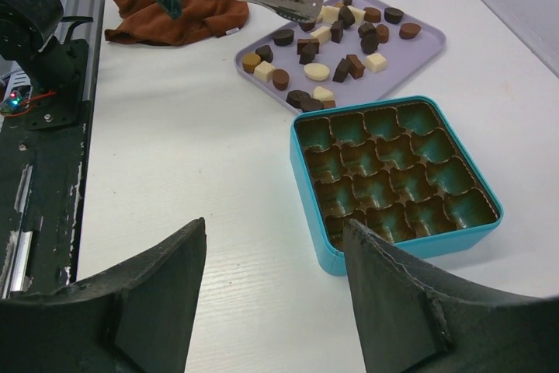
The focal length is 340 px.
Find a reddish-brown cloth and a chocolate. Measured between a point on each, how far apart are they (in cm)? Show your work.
Reddish-brown cloth: pixel (199, 27), depth ≈ 57.7 cm
Chocolate: pixel (394, 15), depth ≈ 57.8 cm
Offset in the image plane ≈ 33.7 cm
Depth offset = 57.8 - 57.7 = 0.1 cm
Distance = sqrt(offset in the image plane^2 + depth offset^2) = sqrt(33.7^2 + 0.1^2) = 33.7 cm
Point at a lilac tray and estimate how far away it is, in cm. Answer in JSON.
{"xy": [407, 54], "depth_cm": 54.2}
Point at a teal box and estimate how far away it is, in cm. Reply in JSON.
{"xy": [387, 172], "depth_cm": 36.8}
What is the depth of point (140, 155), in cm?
44.3
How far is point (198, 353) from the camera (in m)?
0.314
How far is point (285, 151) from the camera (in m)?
0.444
